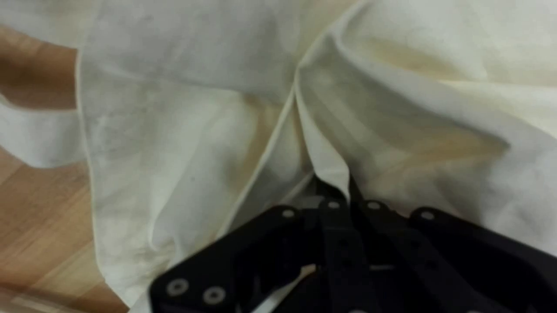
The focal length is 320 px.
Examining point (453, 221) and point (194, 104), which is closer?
point (453, 221)

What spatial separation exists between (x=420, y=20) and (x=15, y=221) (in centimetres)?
22.4

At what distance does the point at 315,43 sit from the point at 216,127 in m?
0.060

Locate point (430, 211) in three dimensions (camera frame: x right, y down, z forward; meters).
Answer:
(0.057, 0.020, 0.121)

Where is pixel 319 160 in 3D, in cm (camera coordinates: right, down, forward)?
(1.9, 0.2, 15.2)

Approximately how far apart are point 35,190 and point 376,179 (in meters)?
0.173

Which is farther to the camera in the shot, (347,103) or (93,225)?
(93,225)

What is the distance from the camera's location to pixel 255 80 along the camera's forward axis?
0.485 ft

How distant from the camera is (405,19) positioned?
0.136 m

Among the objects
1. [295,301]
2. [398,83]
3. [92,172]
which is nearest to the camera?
[295,301]

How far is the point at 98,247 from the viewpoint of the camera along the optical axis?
0.184 meters

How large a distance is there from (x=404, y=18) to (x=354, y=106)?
0.138ft

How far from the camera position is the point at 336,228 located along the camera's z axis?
4.08 inches

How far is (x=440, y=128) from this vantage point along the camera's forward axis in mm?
145

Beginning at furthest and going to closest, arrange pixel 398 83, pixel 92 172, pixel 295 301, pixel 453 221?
pixel 92 172 > pixel 398 83 > pixel 453 221 > pixel 295 301

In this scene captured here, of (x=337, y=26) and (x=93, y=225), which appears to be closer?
(x=337, y=26)

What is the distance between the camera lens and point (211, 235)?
17.7 centimetres

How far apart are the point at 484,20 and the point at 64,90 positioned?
0.186m

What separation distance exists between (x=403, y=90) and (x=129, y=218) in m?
0.157

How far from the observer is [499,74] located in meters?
0.148

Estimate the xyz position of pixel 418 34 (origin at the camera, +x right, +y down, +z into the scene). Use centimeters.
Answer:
(6.0, -5.3, 13.9)

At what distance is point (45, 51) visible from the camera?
13.1 centimetres

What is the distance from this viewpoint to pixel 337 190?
142mm
